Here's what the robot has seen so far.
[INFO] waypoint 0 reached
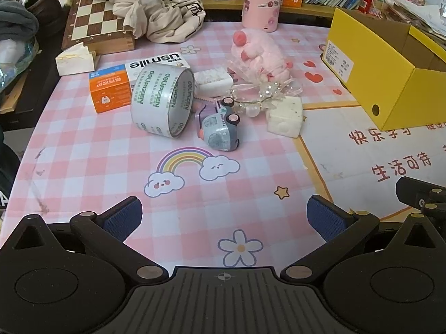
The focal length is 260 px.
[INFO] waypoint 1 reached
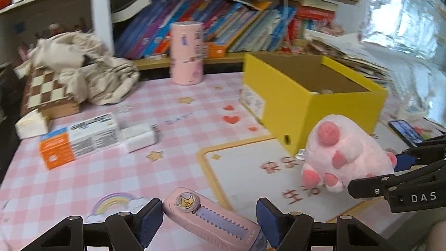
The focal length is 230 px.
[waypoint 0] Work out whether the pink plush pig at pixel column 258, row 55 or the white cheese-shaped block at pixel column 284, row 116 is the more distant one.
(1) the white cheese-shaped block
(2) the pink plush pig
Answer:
(2)
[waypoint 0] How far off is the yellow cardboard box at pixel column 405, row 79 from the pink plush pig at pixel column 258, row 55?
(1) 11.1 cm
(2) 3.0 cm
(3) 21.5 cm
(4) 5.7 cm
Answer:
(3)
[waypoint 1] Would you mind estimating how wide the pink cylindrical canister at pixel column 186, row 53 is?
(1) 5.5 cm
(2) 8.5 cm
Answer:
(2)
